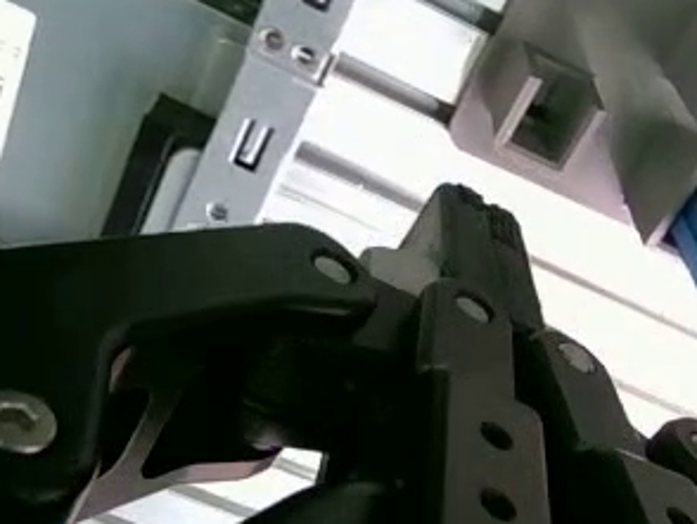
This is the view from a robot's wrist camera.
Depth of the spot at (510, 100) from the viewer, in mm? It's roughly 328 millimeters from the lens.
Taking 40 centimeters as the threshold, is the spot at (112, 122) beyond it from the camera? no
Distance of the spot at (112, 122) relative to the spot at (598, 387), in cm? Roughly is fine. I get 14 centimeters.
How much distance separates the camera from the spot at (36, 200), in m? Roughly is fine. Approximately 0.23 meters.
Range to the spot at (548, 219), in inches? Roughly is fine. Depth: 15 inches.
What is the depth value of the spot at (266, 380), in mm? 110 millimeters or so.
